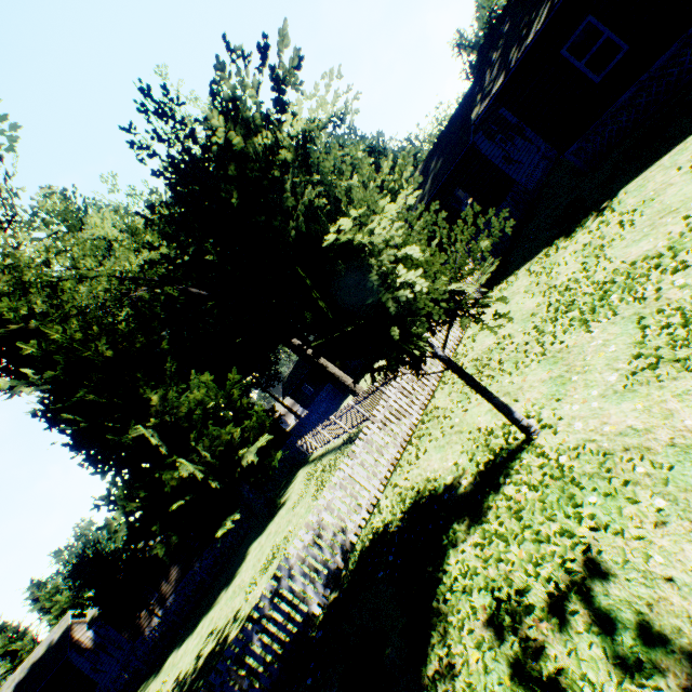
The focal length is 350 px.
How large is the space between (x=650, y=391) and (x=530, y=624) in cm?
291

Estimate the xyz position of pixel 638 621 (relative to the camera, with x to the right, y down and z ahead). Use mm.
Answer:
(2521, 2372, 2982)

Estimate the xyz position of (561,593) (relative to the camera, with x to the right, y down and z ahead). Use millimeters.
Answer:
(2072, 2374, 3324)

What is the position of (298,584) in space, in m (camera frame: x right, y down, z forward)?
(-0.98, 4.98, 7.23)

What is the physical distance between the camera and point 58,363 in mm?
18844

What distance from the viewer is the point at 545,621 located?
138 inches

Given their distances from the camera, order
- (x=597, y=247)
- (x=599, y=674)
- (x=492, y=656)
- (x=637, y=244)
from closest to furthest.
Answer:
1. (x=599, y=674)
2. (x=492, y=656)
3. (x=637, y=244)
4. (x=597, y=247)

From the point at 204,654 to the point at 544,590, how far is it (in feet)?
47.4

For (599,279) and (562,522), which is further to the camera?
(599,279)

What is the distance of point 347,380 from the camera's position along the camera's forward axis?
885 inches

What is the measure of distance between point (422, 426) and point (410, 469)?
5.45 ft

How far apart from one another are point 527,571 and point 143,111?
723cm

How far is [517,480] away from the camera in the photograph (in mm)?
4910

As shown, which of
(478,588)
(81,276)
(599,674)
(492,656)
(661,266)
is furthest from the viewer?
(81,276)

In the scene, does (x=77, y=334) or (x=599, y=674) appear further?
(x=77, y=334)

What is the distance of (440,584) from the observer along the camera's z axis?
15.7 ft

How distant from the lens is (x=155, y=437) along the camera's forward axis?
18.0 meters

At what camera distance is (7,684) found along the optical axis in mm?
24609

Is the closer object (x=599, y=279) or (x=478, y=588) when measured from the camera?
(x=478, y=588)

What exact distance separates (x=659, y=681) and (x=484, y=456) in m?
3.48

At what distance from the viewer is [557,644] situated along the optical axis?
131 inches

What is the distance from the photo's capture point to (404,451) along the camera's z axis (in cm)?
945

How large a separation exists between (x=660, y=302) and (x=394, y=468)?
253 inches
